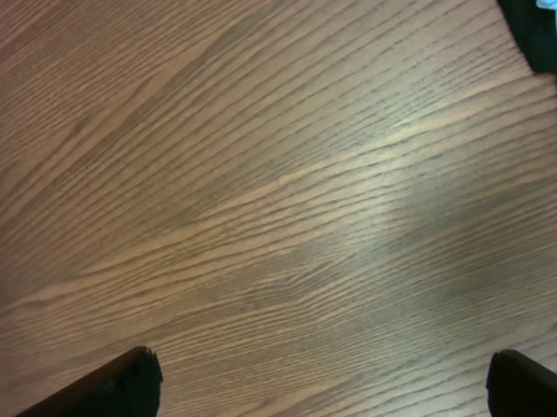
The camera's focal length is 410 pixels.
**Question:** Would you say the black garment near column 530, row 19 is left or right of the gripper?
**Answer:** right

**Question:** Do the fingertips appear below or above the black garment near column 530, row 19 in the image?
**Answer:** below

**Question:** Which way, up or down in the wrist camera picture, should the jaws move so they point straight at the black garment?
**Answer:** up

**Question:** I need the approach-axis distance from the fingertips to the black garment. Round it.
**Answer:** 20 centimeters

